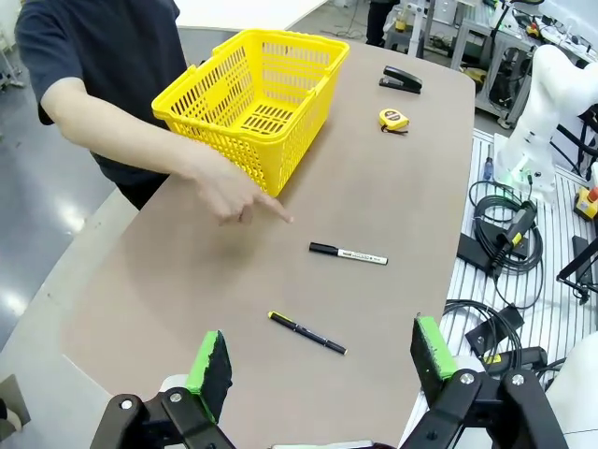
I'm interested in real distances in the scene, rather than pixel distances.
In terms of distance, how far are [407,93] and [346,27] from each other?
2.954 m

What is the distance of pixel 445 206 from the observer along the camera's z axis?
2.091 ft

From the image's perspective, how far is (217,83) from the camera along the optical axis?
0.653 metres

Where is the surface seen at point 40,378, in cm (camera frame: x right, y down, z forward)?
(-125.0, 73.6, 118.6)

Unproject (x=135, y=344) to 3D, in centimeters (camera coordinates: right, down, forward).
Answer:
(-26.6, 19.2, 48.9)

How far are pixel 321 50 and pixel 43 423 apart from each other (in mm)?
1839

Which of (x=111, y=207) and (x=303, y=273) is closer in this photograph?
(x=303, y=273)

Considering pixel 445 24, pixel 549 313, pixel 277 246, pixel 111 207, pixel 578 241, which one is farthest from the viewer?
pixel 445 24

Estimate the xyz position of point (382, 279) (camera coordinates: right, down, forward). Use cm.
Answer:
(14.3, 8.7, 55.2)

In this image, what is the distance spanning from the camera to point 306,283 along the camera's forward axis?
55.0cm

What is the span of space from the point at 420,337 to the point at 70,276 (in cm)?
188.2

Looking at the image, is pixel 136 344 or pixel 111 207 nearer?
pixel 136 344

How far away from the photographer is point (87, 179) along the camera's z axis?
194.6 centimetres

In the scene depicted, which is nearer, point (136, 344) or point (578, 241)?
point (136, 344)

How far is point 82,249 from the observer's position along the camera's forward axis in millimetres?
1603

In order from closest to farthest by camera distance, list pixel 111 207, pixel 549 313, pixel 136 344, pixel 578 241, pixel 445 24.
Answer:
1. pixel 136 344
2. pixel 549 313
3. pixel 578 241
4. pixel 111 207
5. pixel 445 24

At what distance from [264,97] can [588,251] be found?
0.830 meters

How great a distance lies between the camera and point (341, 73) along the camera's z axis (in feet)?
2.965

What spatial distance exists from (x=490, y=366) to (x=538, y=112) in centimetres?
64.6

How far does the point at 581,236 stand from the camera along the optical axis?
0.753 metres

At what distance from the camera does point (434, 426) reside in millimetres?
73

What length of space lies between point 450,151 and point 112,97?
30.24 inches

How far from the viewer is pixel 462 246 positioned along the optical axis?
2.408 feet
